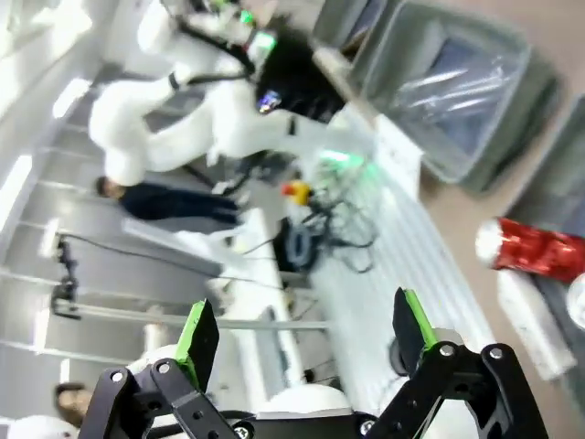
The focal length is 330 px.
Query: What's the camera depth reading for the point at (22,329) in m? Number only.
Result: 2.15
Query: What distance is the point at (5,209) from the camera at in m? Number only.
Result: 2.48
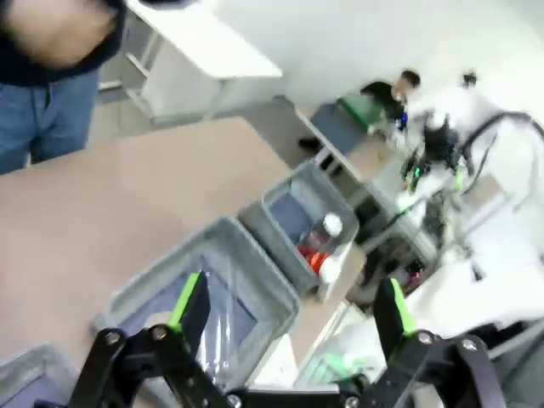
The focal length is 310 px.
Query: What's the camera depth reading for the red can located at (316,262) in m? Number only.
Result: 0.63
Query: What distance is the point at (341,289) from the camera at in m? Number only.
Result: 0.75
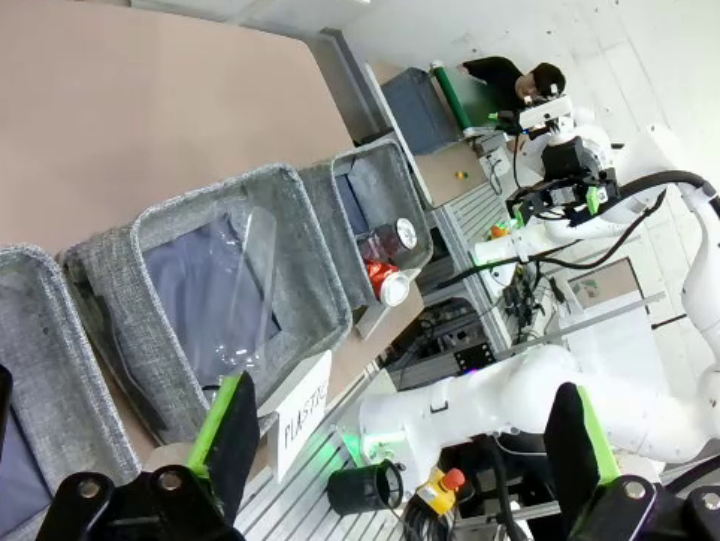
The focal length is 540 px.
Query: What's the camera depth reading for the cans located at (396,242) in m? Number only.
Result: 0.82
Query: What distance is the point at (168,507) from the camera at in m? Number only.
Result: 0.09
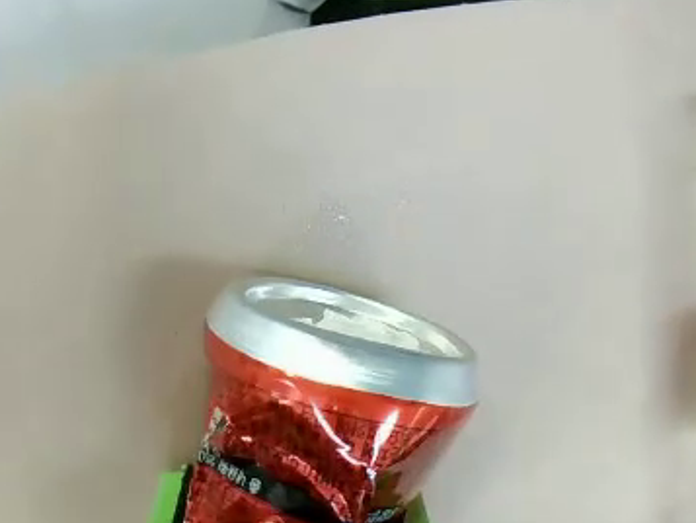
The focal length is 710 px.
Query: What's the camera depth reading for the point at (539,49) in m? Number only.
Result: 0.15
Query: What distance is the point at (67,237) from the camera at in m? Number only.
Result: 0.13
